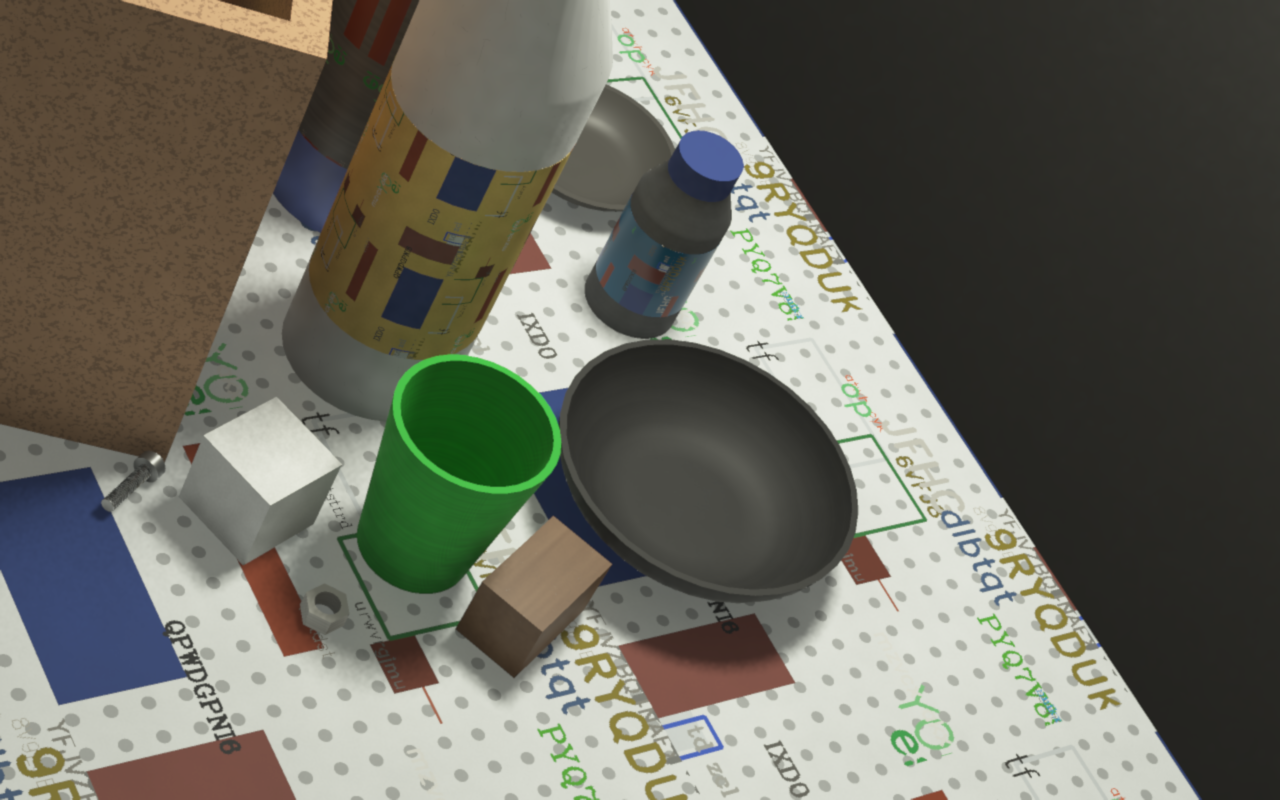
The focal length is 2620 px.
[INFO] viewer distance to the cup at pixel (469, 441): 103.5 cm
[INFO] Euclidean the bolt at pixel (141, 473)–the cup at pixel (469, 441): 12.8 cm
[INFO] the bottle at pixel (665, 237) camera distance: 112.8 cm
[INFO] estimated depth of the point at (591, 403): 110.8 cm
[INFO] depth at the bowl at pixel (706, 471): 112.9 cm
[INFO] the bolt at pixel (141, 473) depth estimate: 100.7 cm
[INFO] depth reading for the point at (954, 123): 155.3 cm
